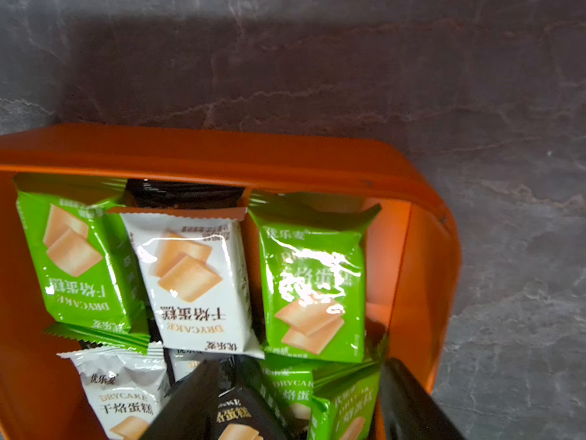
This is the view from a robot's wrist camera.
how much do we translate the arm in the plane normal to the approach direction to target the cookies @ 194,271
0.044 m to the left, then 0.010 m up
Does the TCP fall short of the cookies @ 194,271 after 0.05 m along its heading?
no
